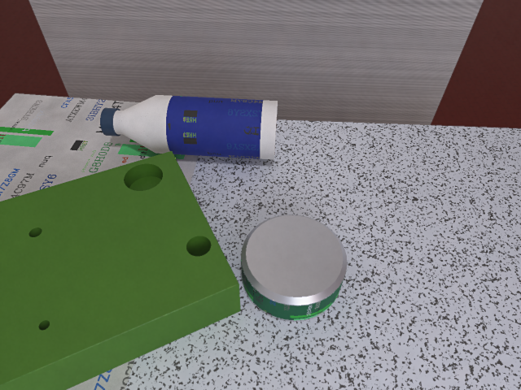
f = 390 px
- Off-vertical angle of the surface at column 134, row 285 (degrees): 90 degrees
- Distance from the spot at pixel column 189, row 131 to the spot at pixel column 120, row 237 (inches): 5 inches
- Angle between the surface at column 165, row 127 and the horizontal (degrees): 57 degrees
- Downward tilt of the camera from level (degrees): 48 degrees
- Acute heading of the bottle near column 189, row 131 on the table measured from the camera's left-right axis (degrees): 4 degrees
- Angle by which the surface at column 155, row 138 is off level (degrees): 79 degrees
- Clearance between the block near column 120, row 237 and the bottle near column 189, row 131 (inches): 1 inch
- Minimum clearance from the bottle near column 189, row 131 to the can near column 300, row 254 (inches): 3 inches
